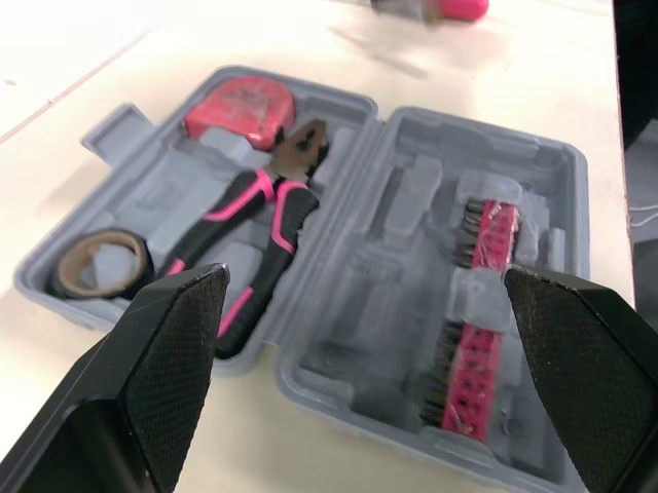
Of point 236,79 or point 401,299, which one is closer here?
point 401,299

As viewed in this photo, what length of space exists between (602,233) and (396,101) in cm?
15.9

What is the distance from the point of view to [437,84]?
1.019 ft

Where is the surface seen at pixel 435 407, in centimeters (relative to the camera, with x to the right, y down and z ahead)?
(4.2, 6.4, 16.1)

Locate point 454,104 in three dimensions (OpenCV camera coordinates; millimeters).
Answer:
(91, -104, 295)

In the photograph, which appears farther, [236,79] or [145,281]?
[236,79]

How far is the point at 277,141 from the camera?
0.252 meters

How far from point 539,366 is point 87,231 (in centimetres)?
21.0

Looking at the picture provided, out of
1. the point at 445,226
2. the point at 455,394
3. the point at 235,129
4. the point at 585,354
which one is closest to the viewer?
the point at 585,354

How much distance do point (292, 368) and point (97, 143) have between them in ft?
0.537

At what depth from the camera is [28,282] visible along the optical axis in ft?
0.600

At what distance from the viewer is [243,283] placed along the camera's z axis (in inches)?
7.56

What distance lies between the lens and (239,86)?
0.269m

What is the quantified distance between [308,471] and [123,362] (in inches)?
4.52

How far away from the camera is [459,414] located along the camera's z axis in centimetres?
15.5

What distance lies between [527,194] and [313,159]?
0.125 m

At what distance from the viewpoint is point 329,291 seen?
18.6cm

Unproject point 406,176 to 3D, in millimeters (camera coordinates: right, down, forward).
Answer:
(44, -40, 233)

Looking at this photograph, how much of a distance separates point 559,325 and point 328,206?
146 millimetres

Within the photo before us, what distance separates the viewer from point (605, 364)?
6.6cm

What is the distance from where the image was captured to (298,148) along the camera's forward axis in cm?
24.2

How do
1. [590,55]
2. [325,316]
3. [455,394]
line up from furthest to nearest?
[590,55]
[325,316]
[455,394]

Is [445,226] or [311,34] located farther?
[311,34]
